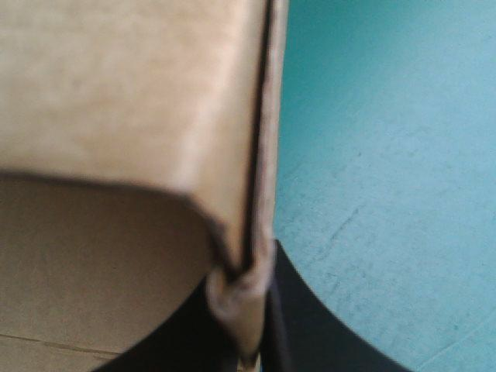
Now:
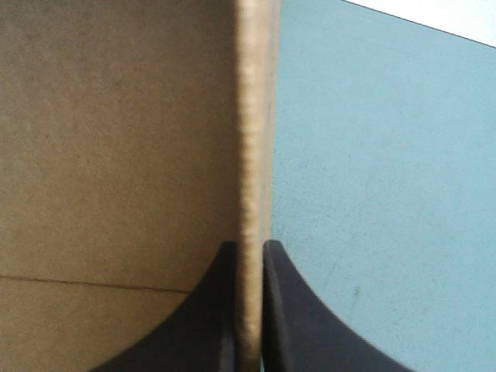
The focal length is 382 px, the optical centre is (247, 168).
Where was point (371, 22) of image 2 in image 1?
out of view
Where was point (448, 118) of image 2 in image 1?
out of view
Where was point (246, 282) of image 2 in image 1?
moved
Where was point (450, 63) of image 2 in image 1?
out of view
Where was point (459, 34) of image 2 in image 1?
out of view
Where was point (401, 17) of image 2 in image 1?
out of view
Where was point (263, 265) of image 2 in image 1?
on the gripper
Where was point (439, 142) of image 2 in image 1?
out of view
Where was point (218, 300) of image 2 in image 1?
on the gripper
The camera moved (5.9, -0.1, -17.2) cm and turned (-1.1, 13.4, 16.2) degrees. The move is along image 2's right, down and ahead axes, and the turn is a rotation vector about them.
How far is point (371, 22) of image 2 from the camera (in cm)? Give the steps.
Match in image 1: out of view, so can't triangulate
Depth by eye ~ 50.6 cm
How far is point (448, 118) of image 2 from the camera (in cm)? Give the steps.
Match in image 1: out of view, so can't triangulate
Depth by eye ~ 46.2 cm
